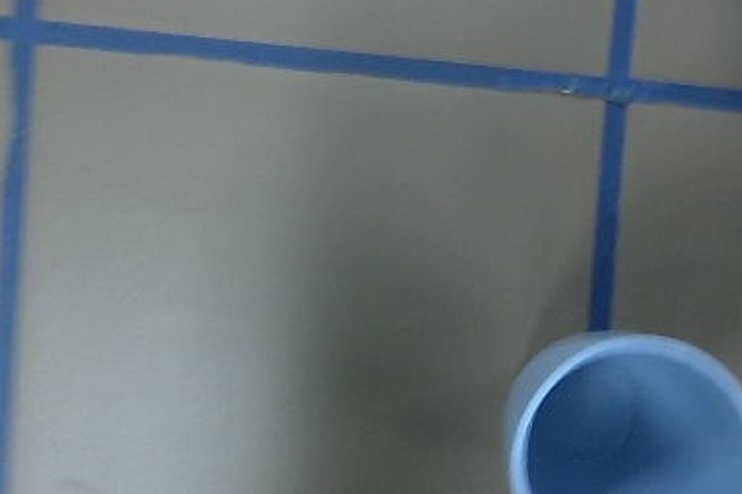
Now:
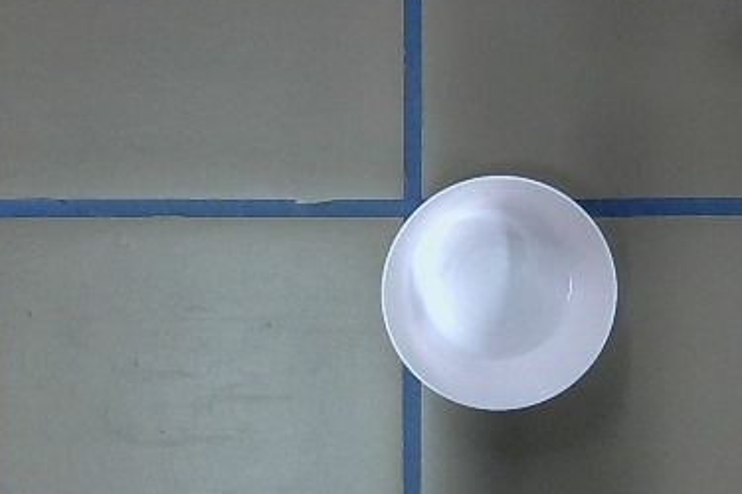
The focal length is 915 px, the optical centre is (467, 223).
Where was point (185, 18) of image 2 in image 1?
out of view
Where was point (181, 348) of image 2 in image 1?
out of view
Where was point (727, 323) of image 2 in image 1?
out of view
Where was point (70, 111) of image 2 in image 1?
out of view
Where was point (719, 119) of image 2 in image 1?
out of view
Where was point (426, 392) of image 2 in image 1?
out of view
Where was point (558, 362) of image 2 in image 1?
out of view
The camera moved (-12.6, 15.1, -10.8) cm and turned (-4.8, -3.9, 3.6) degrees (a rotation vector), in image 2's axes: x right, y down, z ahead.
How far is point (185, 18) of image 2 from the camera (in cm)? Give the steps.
Match in image 1: out of view, so can't triangulate
Estimated depth ~ 49.2 cm
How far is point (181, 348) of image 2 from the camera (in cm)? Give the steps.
Match in image 1: out of view, so can't triangulate
Estimated depth ~ 50.1 cm
